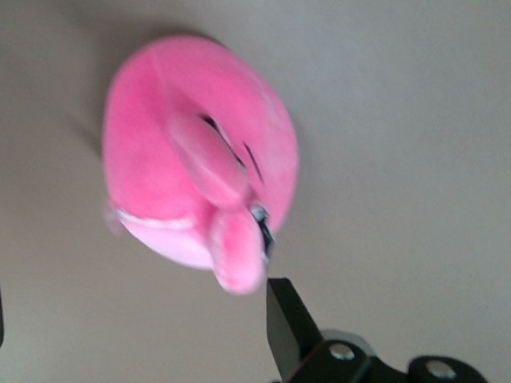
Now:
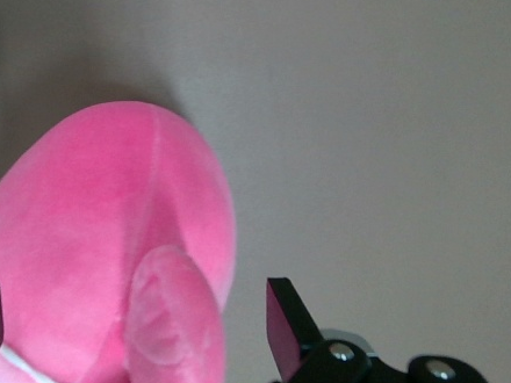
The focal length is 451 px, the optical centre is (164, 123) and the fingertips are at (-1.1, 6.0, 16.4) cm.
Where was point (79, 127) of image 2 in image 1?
[116, 90]
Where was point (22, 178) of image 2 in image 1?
[106, 137]
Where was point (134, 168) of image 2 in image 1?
[150, 91]
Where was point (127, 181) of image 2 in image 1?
[150, 100]
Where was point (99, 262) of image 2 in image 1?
[157, 149]
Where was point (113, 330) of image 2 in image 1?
[187, 178]
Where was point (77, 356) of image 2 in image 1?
[179, 204]
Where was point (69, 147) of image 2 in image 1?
[116, 105]
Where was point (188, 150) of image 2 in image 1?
[179, 56]
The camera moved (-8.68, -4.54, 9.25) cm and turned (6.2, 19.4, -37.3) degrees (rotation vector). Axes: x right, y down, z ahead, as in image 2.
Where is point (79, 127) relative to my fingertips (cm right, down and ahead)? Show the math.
Match in image 1: (116, 90)
Lens distortion: small
Without the rotation = (116, 90) rotated by (-6.2, -19.4, 37.3) degrees = (-21, 60)
Disparity in x = -21 - 79 = -100 px
Pixels from centre = -21 - 164 = -185 px
Depth = (focal length * move right - pixels from centre * move ahead) / disparity = (451 * (-8.68) - (-185) * 9.25) / (-100) = (-3914.68 - (-1711.25)) / (-100) = -2203.43 / (-100) = 22.0 cm
Right of the camera = (x - centre x) * depth / focal length = (79 - 164) * 22.0 / 451 = -4.1 cm
Down from the camera = (y - centre y) * depth / focal length = (127 - 123) * 22.0 / 451 = 0.2 cm
Offset = (right, down, depth) - fingertips = (-4.1, 0.2, 22.0) - (-1.1, 6.0, 16.4) = (-3.0, -5.8, 5.6) cm
Between the fingers? no
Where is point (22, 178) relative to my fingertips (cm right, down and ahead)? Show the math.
Match in image 1: (106, 137)
Lens distortion: small
Without the rotation = (106, 137) rotated by (-6.2, -19.4, 37.3) degrees = (-65, 93)
Disparity in x = -65 - 22 = -87 px
Pixels from centre = -65 - 164 = -229 px
Depth = (focal length * move right - pixels from centre * move ahead) / disparity = (451 * (-8.68) - (-229) * 9.25) / (-87) = (-3914.68 - (-2118.25)) / (-87) = -1796.43 / (-87) = 20.6 cm
Right of the camera = (x - centre x) * depth / focal length = (22 - 164) * 20.6 / 451 = -6.5 cm
Down from the camera = (y - centre y) * depth / focal length = (178 - 123) * 20.6 / 451 = 2.5 cm
Offset = (right, down, depth) - fingertips = (-6.5, 2.5, 20.6) - (-1.1, 6.0, 16.4) = (-5.4, -3.5, 4.2) cm
Between the fingers? no
